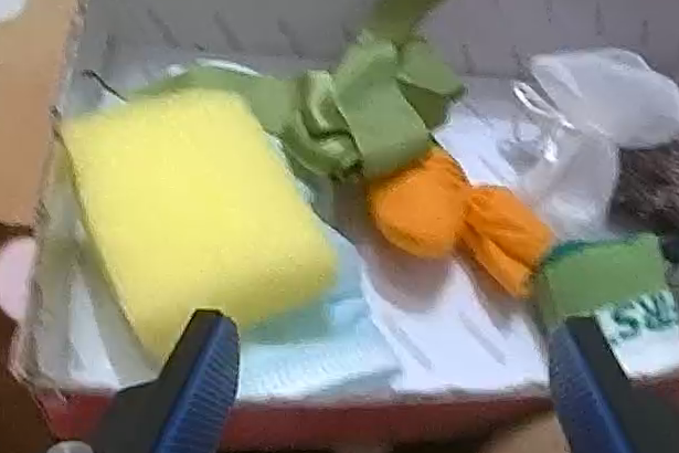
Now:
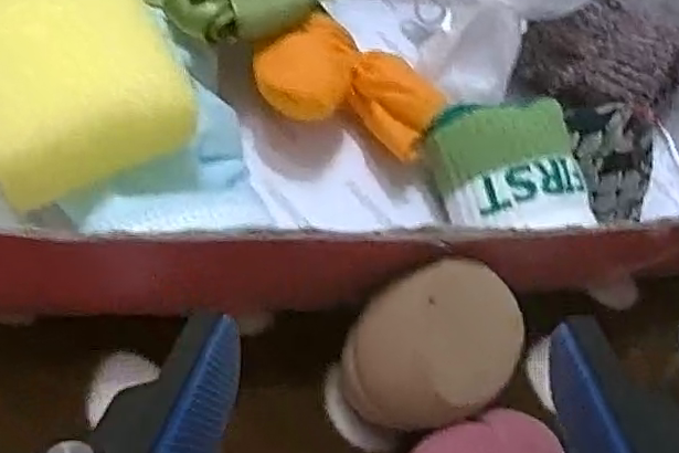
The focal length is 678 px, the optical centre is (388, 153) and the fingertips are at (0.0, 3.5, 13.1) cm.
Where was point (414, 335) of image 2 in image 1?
out of view
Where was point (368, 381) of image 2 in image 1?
out of view
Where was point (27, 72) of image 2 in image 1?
[159, 220]
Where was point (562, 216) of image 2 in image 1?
[663, 353]
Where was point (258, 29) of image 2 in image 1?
[379, 167]
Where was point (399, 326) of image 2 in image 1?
out of view
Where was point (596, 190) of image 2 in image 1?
out of view
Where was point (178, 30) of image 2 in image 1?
[297, 163]
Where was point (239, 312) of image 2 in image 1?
[364, 448]
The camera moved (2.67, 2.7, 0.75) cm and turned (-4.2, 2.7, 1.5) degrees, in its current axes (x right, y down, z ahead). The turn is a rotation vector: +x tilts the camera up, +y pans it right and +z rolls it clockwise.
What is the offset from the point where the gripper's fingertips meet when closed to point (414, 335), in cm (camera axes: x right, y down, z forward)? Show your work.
Same point in image 1: out of view, so can't triangulate
Depth ≈ 15.1 cm
Right of the camera = (x − centre x) × depth ÷ focal length = (414 − 388) × 15.1 ÷ 678 = 0.6 cm
Down from the camera = (y − centre y) × depth ÷ focal length = (335 − 153) × 15.1 ÷ 678 = 4.1 cm
Offset = (right, down, depth) − fingertips = (0.6, 4.1, 15.1) − (0.0, 3.5, 13.1) = (0.6, 0.6, 2.0) cm
Would the fingertips close on that exact spot? no
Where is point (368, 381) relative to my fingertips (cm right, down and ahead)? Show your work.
Same point in image 1: out of view, so can't triangulate
Depth ≈ 15.8 cm
Right of the camera ≈ -0.5 cm
Down from the camera ≈ 5.5 cm
Offset = (right, down, depth) − fingertips = (-0.5, 5.5, 15.8) − (0.0, 3.5, 13.1) = (-0.5, 2.0, 2.7) cm
Would the fingertips close on that exact spot? no
